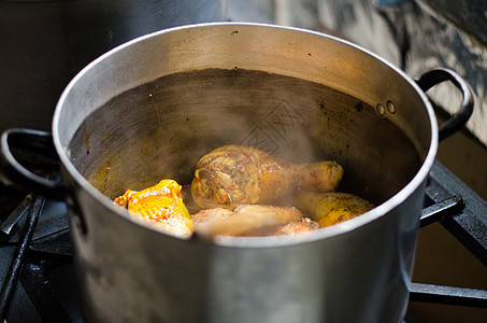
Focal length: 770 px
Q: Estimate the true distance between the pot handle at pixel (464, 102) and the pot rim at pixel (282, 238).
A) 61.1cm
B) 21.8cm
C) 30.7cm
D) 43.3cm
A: B
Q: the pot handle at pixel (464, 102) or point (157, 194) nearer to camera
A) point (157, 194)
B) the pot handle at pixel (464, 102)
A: B
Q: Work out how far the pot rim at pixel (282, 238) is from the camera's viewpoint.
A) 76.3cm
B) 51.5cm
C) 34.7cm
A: B
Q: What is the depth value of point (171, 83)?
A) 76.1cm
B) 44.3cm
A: A
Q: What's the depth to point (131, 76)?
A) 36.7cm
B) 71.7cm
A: B
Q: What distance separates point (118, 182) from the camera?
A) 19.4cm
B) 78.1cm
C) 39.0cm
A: B
